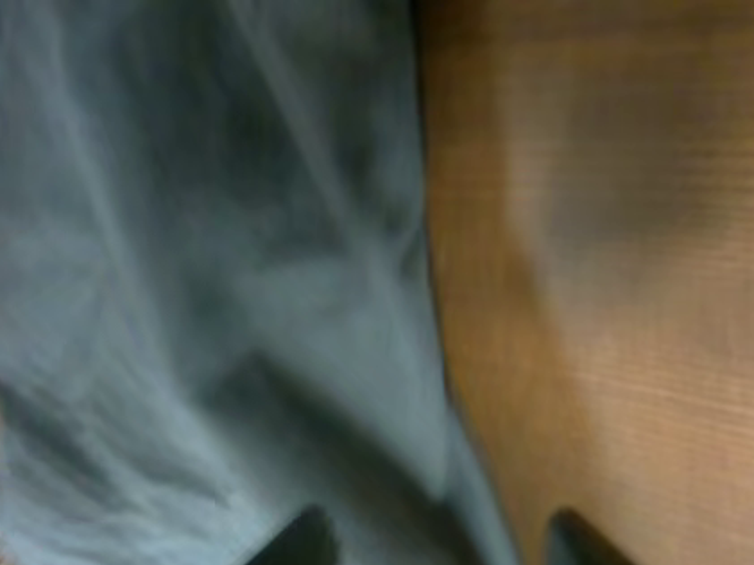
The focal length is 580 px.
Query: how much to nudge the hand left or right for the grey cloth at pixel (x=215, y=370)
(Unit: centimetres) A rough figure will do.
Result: left by 6
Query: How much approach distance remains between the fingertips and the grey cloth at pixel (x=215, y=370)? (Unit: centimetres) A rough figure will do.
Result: 6
